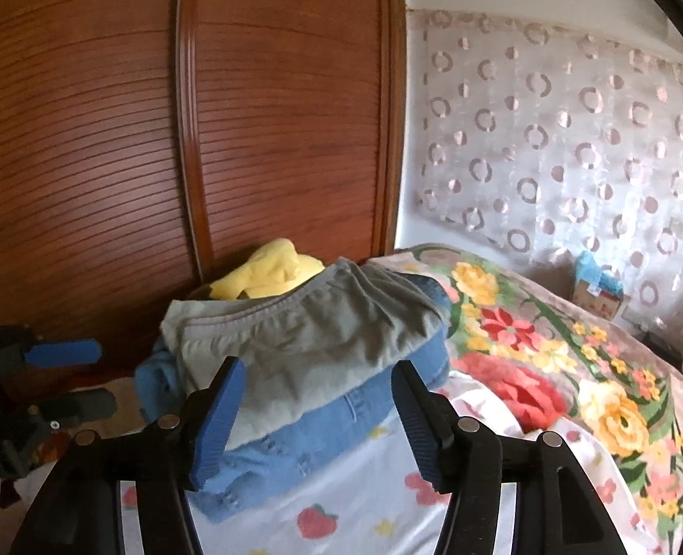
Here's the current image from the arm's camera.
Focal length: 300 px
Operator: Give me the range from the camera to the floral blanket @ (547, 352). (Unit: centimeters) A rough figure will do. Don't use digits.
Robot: seventy-five centimetres
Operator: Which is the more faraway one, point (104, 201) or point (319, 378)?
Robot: point (104, 201)
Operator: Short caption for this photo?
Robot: Gripper facing clothes on a bed
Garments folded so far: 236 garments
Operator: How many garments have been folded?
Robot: 236 garments
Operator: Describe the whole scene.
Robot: Black gripper fingers with blue pads point toward a pile of grey, blue and yellow fabric on a bed. The bedding has bright flowers and a white sheet with strawberries. Behind it are brown wooden panels and a pale curtain with a ring pattern.
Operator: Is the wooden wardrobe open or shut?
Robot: Shut
